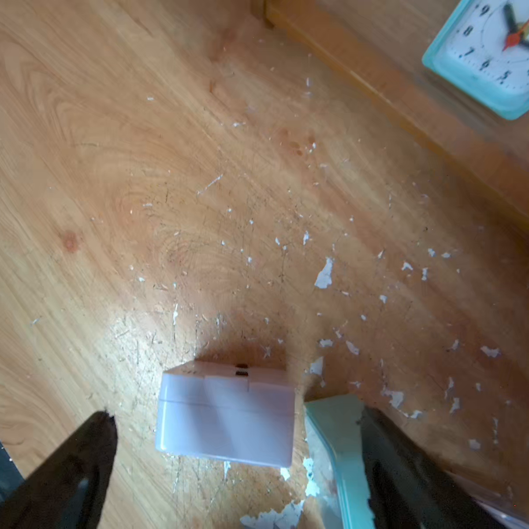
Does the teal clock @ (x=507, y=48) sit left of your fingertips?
No.
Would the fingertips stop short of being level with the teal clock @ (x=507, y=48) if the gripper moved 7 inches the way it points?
No.
